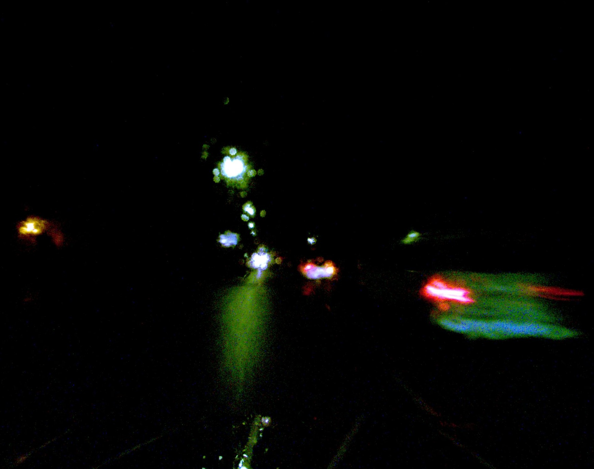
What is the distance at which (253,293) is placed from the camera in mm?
13163

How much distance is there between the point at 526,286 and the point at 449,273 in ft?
4.39

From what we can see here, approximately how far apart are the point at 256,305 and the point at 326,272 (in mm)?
9575

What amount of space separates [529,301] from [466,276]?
2.41 feet

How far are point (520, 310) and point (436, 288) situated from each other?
1.16 metres

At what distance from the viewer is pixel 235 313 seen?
343 inches

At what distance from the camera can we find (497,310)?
4396 millimetres

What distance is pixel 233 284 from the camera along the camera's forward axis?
57.1 ft

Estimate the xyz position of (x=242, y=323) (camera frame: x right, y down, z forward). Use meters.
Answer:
(-1.40, 2.21, 7.54)

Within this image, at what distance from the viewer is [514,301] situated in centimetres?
442

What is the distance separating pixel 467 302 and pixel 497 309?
0.34 metres

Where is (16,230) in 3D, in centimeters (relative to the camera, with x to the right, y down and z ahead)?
(-2735, -59, 2716)

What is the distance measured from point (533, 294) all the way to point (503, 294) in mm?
375

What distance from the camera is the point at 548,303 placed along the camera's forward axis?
14.7 ft

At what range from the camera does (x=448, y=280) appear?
200 inches

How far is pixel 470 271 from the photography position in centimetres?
466

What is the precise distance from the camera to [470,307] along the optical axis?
4.55 metres

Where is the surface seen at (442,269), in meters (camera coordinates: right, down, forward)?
(2.41, 0.60, 5.58)
